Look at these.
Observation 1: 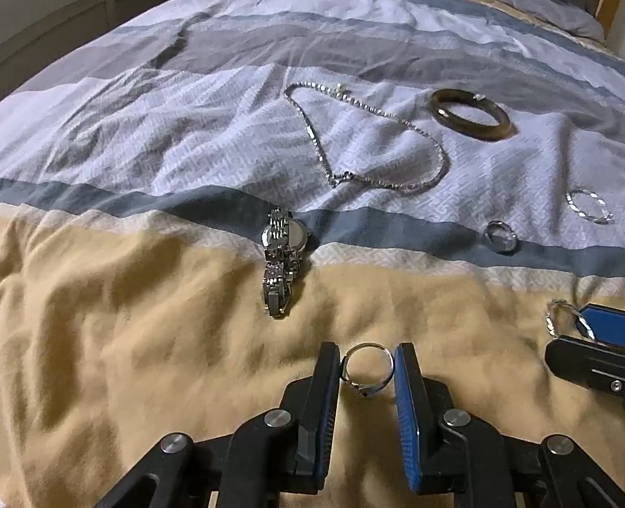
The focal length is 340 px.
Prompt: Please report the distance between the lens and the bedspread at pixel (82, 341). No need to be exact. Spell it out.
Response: Five inches.

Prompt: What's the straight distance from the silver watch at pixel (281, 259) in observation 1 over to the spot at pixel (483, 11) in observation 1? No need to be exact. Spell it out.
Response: Forty inches.

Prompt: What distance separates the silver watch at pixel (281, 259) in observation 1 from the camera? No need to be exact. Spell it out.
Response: Six inches.

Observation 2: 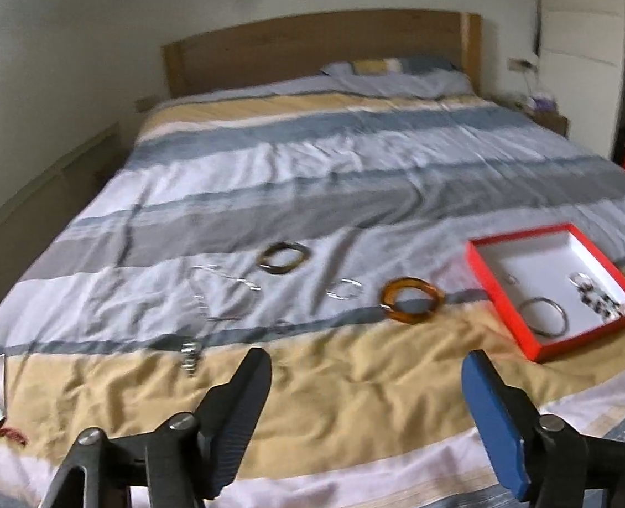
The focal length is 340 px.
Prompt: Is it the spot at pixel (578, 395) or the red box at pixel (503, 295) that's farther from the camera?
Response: The red box at pixel (503, 295).

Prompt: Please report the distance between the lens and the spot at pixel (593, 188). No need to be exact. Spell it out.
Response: Twenty-three inches.

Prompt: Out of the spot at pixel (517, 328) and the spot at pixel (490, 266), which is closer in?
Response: The spot at pixel (517, 328).

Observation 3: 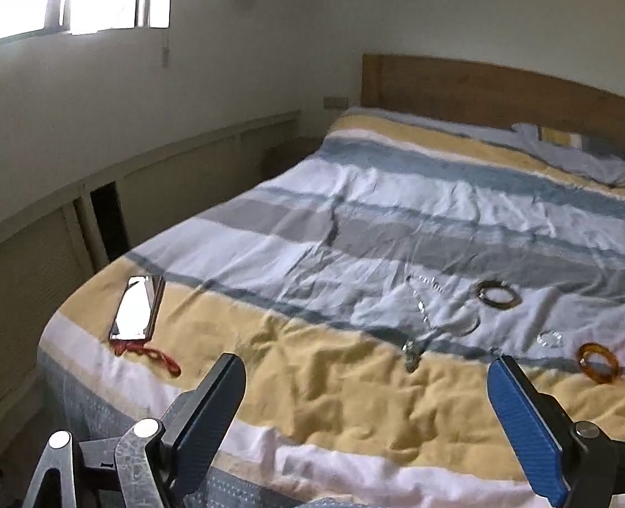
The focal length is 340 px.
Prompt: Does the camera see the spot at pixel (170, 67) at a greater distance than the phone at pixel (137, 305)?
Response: Yes.

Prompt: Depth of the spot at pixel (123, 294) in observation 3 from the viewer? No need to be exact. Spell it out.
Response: Twenty-one inches.

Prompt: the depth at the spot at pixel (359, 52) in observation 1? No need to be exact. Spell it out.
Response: Thirteen inches.

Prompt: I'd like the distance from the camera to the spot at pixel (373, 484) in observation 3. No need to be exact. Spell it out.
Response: Ten inches.

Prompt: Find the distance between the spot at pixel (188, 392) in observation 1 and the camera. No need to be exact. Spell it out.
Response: Five inches.

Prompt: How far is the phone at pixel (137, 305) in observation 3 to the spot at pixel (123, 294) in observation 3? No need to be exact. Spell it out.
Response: Two inches.

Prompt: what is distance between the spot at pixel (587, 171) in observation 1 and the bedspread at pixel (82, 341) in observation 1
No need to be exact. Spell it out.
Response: Fifteen inches.

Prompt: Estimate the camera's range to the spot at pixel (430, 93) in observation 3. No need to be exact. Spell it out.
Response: Sixty-eight inches.

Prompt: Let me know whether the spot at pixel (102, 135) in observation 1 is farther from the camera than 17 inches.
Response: No.

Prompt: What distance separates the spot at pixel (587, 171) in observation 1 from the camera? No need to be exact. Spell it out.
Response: Eight inches.

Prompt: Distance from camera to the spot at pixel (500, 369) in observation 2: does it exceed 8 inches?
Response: Yes.

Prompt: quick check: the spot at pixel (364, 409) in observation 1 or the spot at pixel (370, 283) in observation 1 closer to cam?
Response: The spot at pixel (364, 409) in observation 1.

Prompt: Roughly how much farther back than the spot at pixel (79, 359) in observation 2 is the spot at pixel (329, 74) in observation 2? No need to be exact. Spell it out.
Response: Fifty inches.

